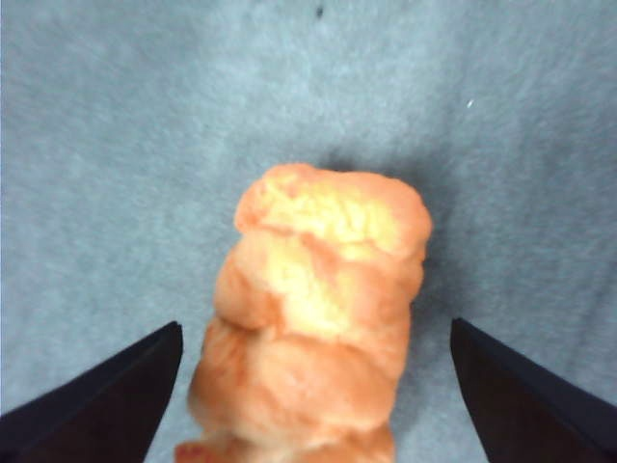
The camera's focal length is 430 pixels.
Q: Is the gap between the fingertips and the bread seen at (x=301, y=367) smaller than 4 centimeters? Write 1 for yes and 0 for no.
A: 1
